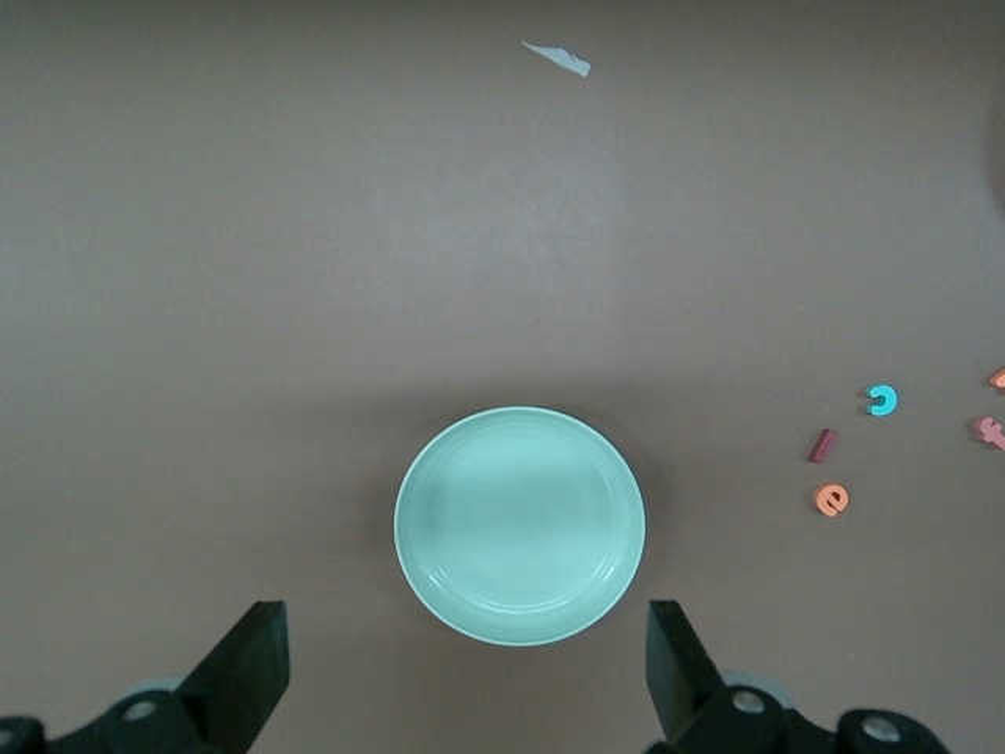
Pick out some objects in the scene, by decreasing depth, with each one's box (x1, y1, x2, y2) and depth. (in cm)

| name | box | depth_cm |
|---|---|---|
| turquoise plate | [394, 407, 645, 646] | 49.7 |
| orange plastic piece | [815, 484, 850, 517] | 49.5 |
| white paper scrap | [523, 41, 590, 77] | 45.4 |

